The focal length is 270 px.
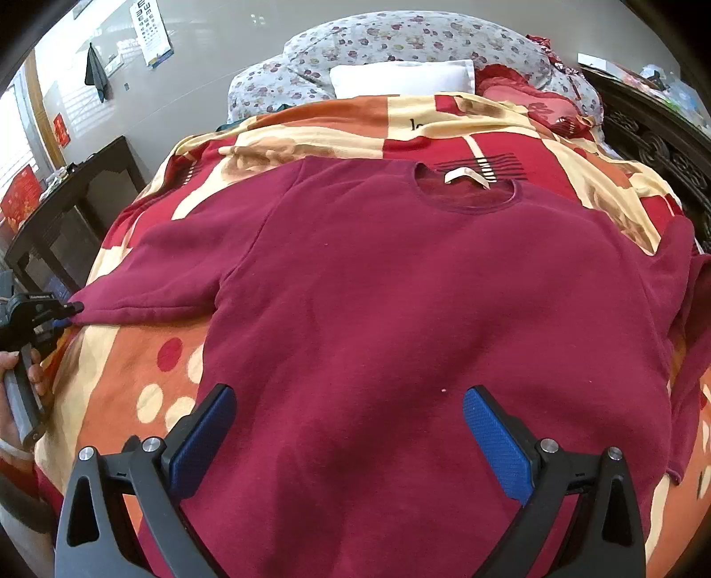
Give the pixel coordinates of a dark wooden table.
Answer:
(66, 213)

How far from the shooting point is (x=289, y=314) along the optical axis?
179 mm

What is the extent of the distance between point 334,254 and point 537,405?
0.164 metres

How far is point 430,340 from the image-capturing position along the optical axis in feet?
0.477

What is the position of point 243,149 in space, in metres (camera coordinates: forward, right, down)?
(0.315, -0.150, -0.221)

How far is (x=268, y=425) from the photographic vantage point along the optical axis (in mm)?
146

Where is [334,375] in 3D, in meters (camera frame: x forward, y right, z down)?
(0.153, -0.009, 0.039)

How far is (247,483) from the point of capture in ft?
0.410

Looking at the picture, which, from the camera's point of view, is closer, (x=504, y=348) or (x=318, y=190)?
(x=504, y=348)

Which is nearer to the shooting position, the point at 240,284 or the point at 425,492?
the point at 425,492

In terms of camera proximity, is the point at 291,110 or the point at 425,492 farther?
the point at 291,110

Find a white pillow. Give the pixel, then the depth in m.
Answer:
(400,77), 0.524 m

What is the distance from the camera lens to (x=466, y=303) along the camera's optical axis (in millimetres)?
151

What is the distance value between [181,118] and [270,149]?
122.0 cm

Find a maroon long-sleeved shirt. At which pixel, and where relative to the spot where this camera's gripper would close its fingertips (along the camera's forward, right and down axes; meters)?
[422, 311], offset (0.024, 0.040, -0.034)

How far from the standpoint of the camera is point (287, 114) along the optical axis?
1.261ft

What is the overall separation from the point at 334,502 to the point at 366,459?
30mm

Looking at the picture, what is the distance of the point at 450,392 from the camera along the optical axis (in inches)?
5.37

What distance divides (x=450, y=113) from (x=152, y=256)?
0.468m

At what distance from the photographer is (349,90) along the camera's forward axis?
0.575 meters
